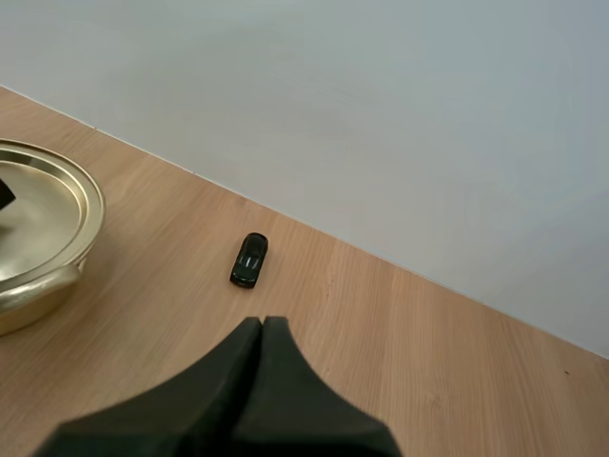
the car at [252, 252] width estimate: 1.0 inches
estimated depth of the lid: 10.7 inches
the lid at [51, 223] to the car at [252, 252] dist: 7.0 inches
